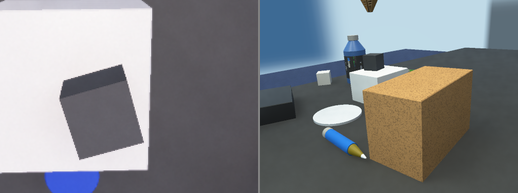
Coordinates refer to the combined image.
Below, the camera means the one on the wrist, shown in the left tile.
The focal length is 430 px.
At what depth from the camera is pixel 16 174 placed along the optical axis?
31.1cm

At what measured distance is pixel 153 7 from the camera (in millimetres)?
284

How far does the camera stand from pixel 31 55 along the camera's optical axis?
0.222m

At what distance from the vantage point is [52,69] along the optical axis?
0.225 metres

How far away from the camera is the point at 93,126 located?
0.202 m

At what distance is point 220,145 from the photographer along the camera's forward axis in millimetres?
318

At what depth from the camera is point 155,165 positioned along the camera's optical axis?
31.9 centimetres

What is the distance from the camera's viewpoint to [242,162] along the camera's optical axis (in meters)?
0.324

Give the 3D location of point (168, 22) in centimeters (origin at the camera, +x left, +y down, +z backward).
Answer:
(-2.6, -4.9, -28.7)
